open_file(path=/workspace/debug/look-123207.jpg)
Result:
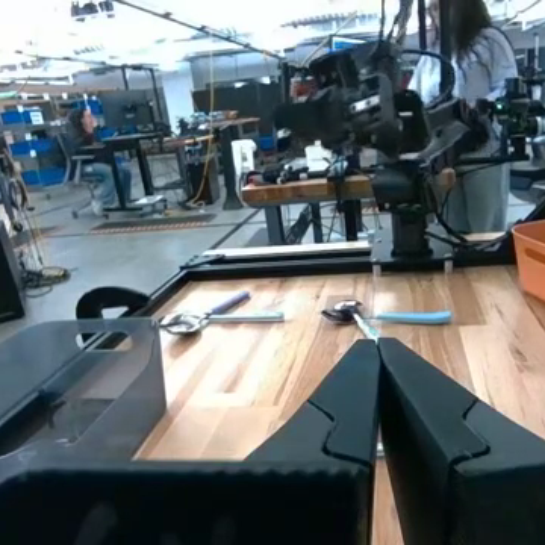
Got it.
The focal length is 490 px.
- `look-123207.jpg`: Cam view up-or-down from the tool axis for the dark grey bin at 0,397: Down
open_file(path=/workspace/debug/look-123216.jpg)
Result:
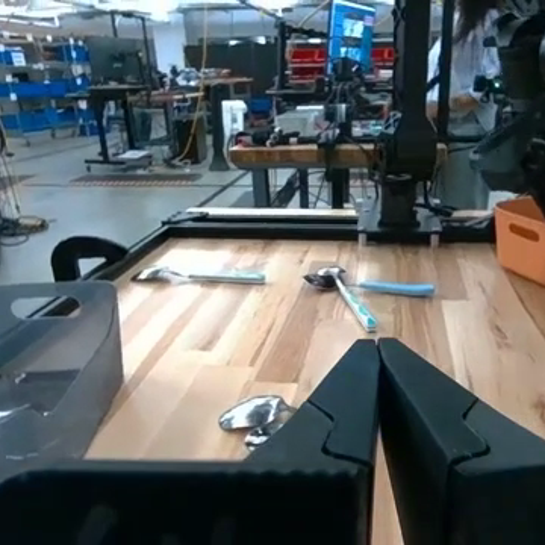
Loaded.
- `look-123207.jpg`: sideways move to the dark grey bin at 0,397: 11.9 inches to the left
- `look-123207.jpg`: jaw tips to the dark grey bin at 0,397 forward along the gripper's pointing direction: 10.4 inches
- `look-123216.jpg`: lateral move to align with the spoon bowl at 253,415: 2.8 inches to the left
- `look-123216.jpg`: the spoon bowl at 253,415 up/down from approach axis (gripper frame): 6.5 inches down
